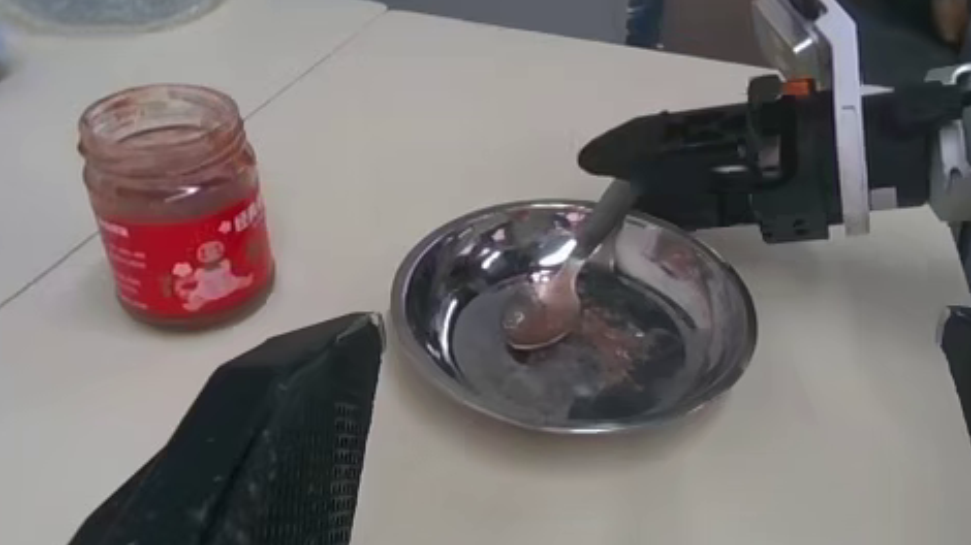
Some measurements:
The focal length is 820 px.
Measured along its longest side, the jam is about 8.9 cm.
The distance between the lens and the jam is 27.5 cm.
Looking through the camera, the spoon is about 34.5 cm away.
